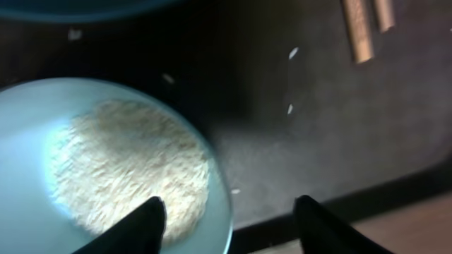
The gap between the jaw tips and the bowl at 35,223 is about 4.2 in.
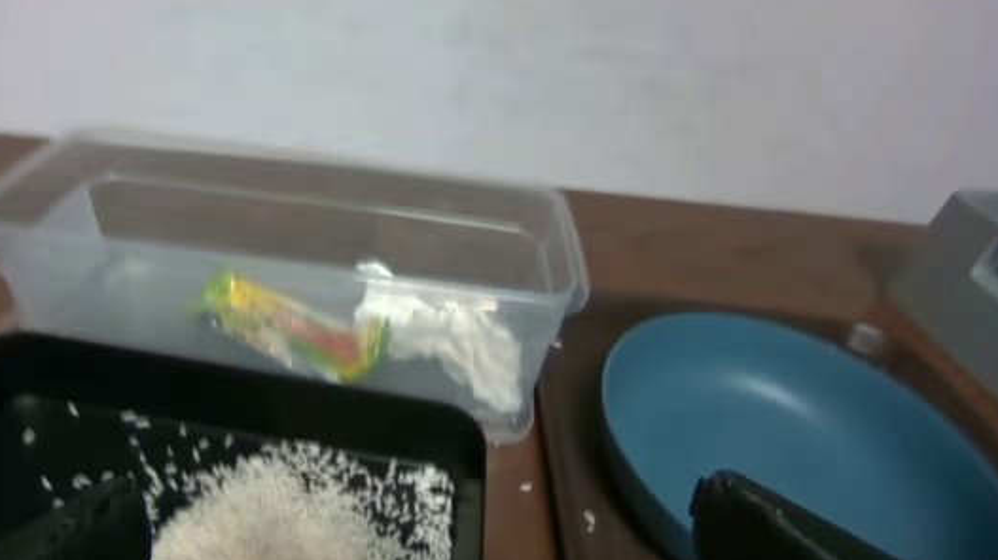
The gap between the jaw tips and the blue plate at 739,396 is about 14.4 in.
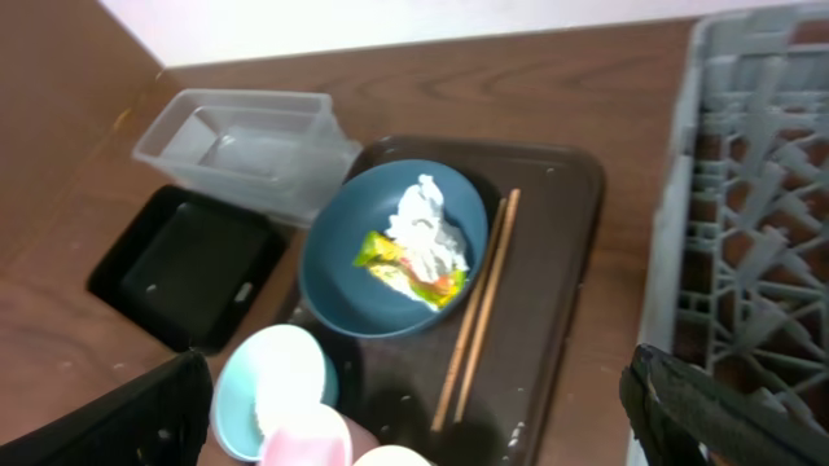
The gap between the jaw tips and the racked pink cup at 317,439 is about 10.6 in.
